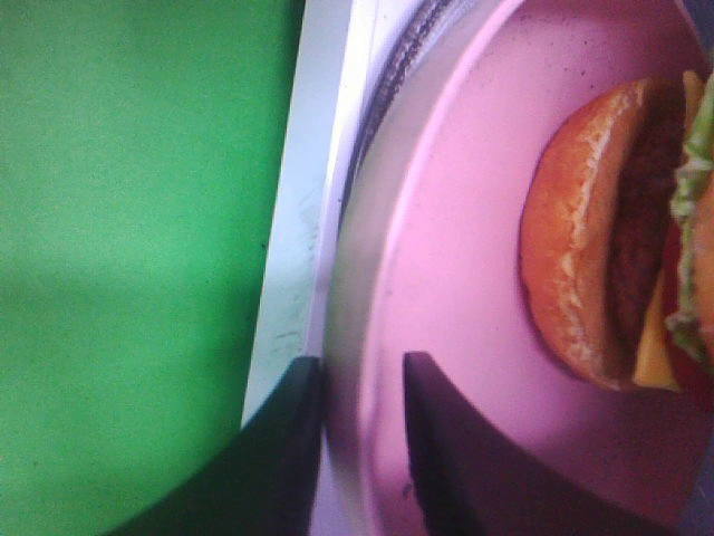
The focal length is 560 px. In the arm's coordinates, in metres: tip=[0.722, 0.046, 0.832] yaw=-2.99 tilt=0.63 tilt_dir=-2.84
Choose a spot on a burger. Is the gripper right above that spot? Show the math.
Burger: at (616, 246)
Spot straight below the gripper: (209, 287)
Error right in the picture ≈ 0.112 m
Error up in the picture ≈ 0.013 m
Picture right, in the arm's axes = (cos(yaw), sin(yaw)) = (cos(-2.99), sin(-2.99)) = (-0.989, -0.151)
Picture up, in the arm's axes = (-sin(yaw), cos(yaw)) = (0.151, -0.989)
Move = error right × picture right + error up × picture up = 0.112 × (-0.989, -0.151) + 0.013 × (0.151, -0.989) = (-0.109, -0.030) m
New position = tip + move = (0.722, 0.046) + (-0.109, -0.030) = (0.613, 0.016) m
Length of the move = √((-0.109)² + (-0.030)²) = 0.113 m
Lined up (within 0.02 m)? 0.113 ≥ 0.02, so no
